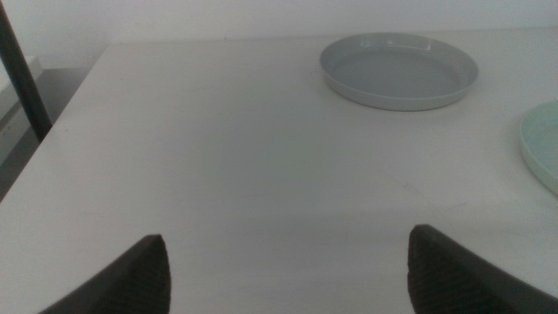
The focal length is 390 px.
The mint green bowl at pixel 543,145 lies ahead of the gripper tips, along the gripper axis, by 10 inches.
Straight-line range from the fingertips to the dark upright post: 14 inches.
The TCP must translate sideways to align with the mint green bowl at pixel 543,145, by 10 inches to the right.
For alignment with the grey bowl at pixel 398,71, the direction of travel is right.
